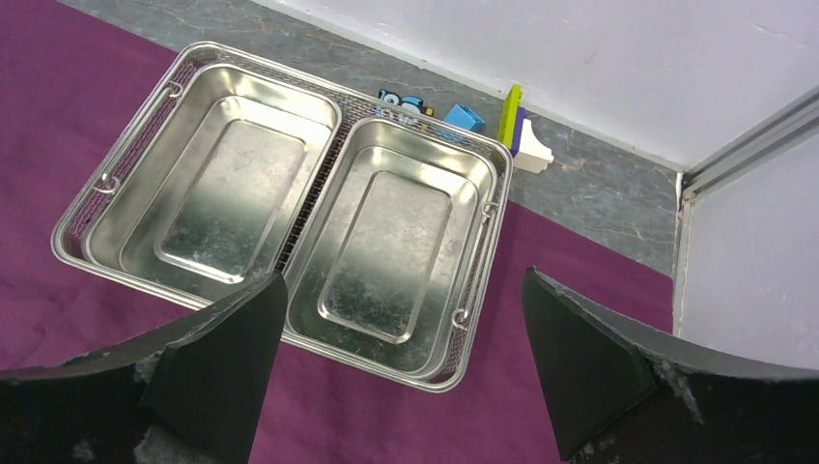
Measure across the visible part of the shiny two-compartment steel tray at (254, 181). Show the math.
Physical size: about 34.6 cm
Opposite edges: (117, 143), (487, 276)
Apparent size = sqrt((487 - 117)^2 + (276 - 143)^2) = 393 px
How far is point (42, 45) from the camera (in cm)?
46.9
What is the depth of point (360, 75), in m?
0.518
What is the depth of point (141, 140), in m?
0.378
